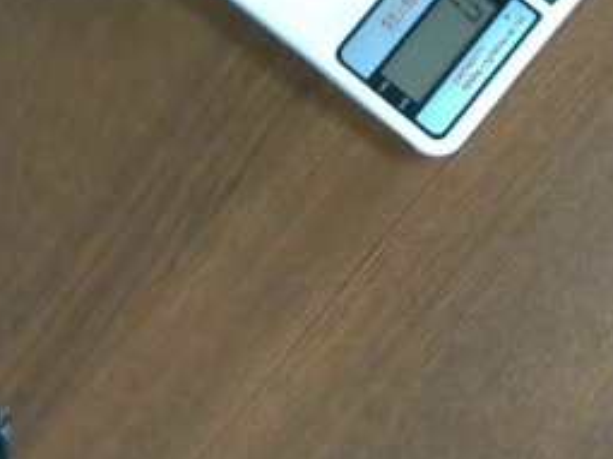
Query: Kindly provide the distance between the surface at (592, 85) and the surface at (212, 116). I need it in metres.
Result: 0.162 m.
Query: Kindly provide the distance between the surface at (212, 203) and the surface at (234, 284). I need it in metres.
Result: 0.036 m.
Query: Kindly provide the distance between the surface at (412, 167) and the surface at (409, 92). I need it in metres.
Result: 0.033 m.
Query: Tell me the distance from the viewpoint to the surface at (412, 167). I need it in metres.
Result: 0.324 m.
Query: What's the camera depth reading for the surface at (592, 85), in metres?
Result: 0.316 m.
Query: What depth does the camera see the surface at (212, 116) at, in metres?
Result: 0.339 m.
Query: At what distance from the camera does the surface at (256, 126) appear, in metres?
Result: 0.335 m.
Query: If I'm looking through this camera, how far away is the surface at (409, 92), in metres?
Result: 0.308 m.
